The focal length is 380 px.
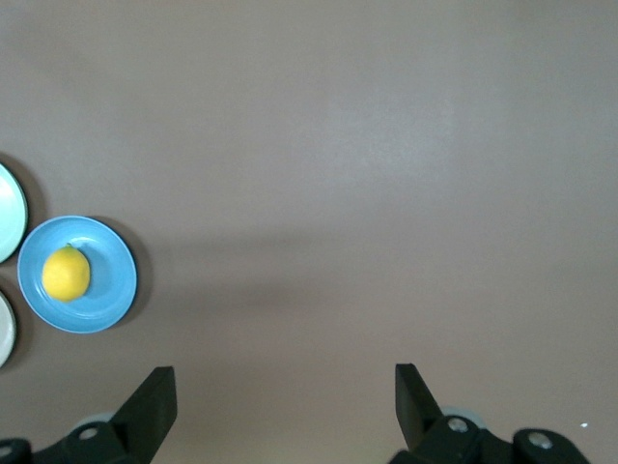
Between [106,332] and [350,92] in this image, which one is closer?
[350,92]

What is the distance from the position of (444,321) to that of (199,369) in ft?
1.407

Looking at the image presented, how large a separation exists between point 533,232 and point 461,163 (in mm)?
163

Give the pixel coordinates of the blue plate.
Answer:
[112, 279]

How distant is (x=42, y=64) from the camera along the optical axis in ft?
1.941

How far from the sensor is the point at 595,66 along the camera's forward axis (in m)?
0.559

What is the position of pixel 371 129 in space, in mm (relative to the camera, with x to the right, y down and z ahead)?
(94, -163, 585)

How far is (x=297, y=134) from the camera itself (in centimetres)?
59.0

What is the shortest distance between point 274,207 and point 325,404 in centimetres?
35.4

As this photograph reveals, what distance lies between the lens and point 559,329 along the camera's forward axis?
2.019 feet

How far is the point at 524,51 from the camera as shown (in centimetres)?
56.0

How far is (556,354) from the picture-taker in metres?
0.621

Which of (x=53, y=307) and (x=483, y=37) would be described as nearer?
(x=483, y=37)

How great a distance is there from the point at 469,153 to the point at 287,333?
0.417 metres

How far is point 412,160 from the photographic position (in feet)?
1.931

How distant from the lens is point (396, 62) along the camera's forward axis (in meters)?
0.570

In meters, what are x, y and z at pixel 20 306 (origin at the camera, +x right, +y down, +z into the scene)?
(-0.510, 0.129, 0.649)

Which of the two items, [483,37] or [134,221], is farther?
[134,221]

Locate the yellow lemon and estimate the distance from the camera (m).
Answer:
(67, 274), 0.577 m
